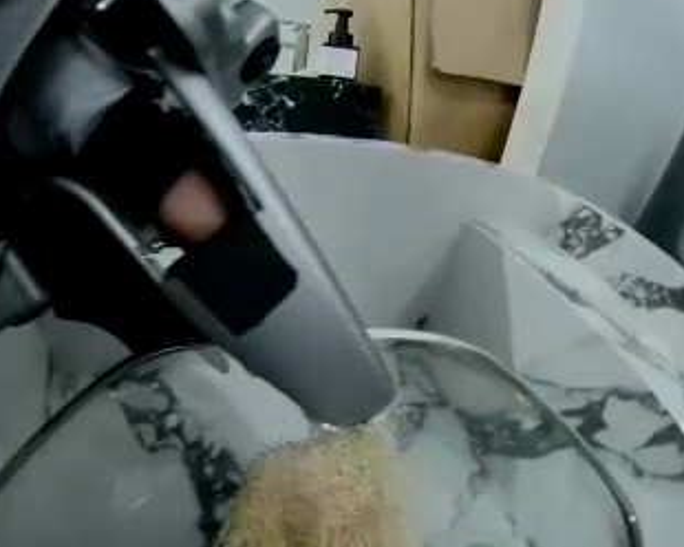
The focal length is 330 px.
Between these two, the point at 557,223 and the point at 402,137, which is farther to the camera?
the point at 402,137

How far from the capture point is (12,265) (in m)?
0.06

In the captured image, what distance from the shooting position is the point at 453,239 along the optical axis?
0.27m

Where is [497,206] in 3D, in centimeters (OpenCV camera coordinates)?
(11.9, -5.6, 26.7)

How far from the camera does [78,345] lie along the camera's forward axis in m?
0.20

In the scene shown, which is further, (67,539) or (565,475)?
(565,475)

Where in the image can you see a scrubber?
(310, 508)

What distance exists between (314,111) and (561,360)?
596 millimetres

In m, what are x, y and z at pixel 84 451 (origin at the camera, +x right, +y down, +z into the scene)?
(-0.169, 0.106, 0.155)

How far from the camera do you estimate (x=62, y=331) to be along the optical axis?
19.0cm

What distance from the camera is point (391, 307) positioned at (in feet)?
0.95

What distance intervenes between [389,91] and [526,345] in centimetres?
59.9

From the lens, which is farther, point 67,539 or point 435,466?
point 435,466

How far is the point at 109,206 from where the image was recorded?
0.206ft

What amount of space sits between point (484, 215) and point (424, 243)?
0.05m

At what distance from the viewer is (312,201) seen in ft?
0.72

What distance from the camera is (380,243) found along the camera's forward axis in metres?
0.25

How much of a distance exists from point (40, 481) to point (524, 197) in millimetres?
404
